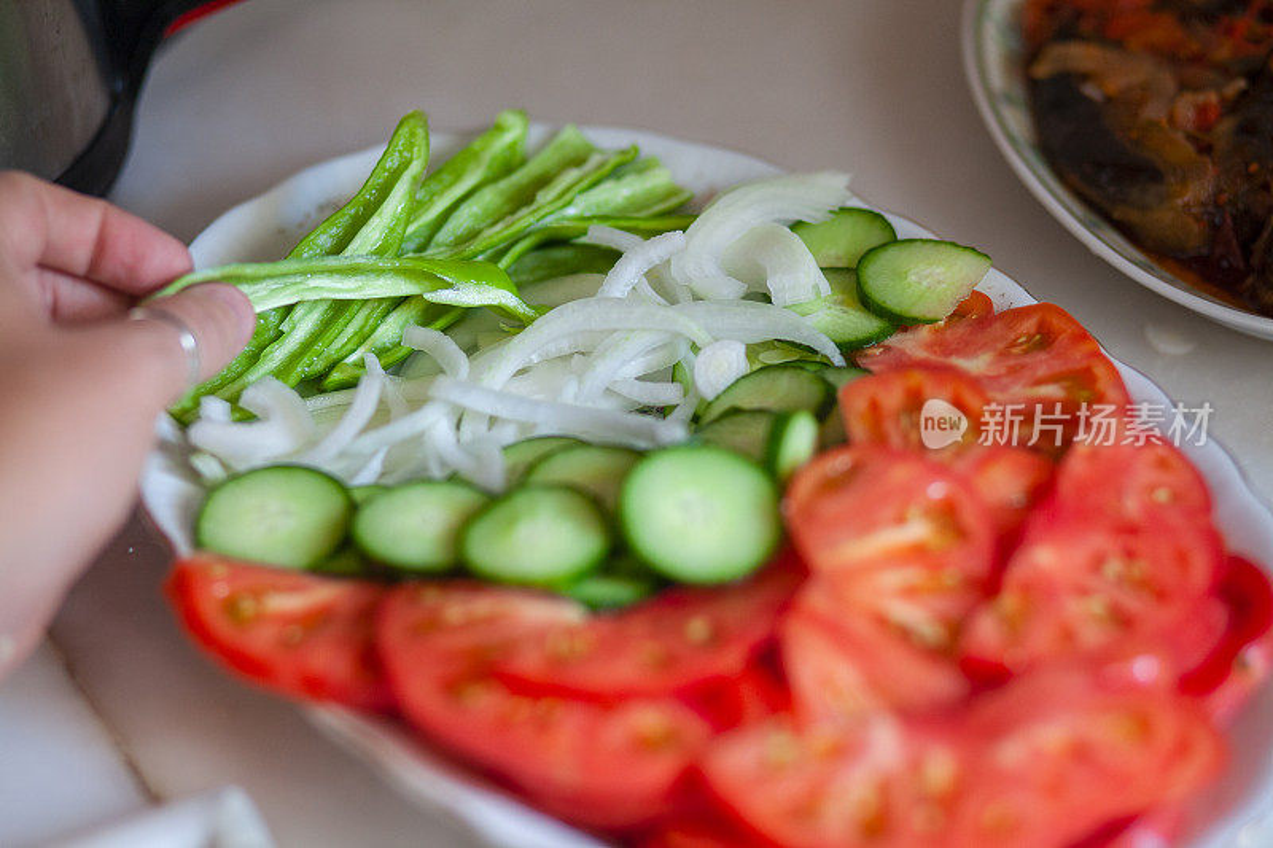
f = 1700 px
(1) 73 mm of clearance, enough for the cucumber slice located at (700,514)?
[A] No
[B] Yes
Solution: [B]
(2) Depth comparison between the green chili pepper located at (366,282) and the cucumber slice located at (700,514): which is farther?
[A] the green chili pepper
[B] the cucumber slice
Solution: [A]
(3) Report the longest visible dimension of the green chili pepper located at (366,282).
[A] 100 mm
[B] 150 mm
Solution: [A]
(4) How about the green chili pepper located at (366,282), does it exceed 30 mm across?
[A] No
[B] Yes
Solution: [A]
